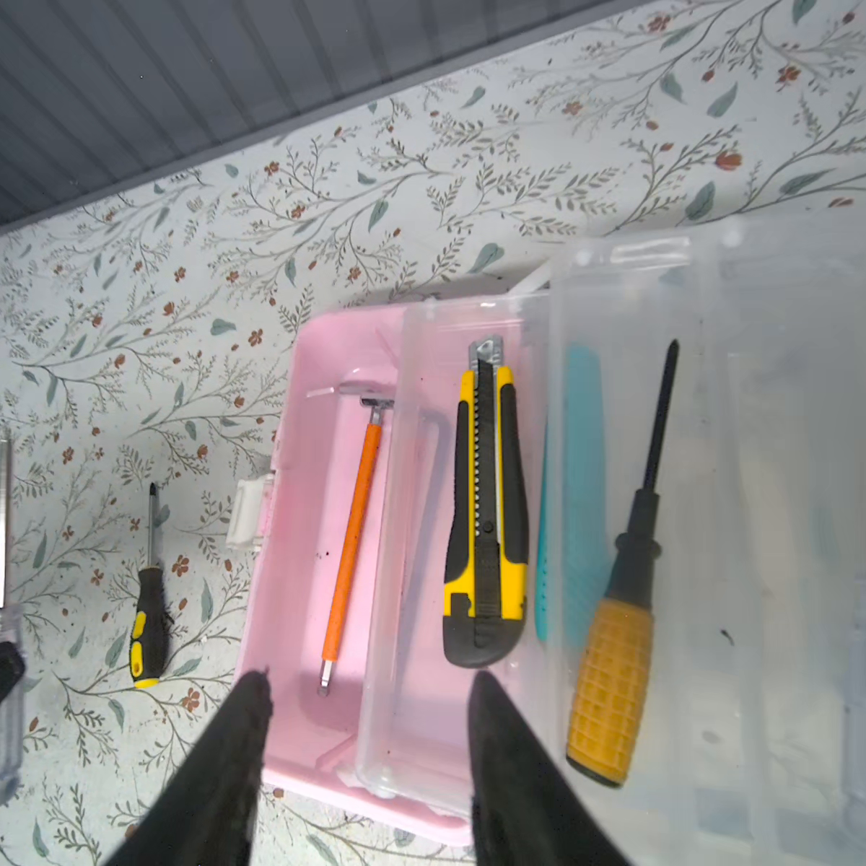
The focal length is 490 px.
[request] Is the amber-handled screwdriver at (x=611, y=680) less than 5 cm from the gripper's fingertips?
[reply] no
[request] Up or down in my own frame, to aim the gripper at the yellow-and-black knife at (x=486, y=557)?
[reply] down
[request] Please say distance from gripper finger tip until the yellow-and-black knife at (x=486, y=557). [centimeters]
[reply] 15
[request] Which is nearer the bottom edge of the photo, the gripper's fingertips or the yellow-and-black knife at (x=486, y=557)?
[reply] the gripper's fingertips
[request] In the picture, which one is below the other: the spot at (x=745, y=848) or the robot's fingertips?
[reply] the spot at (x=745, y=848)
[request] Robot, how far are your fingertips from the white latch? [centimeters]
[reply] 27
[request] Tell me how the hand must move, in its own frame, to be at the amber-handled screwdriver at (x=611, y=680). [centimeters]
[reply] right by 8, down by 6, forward by 5
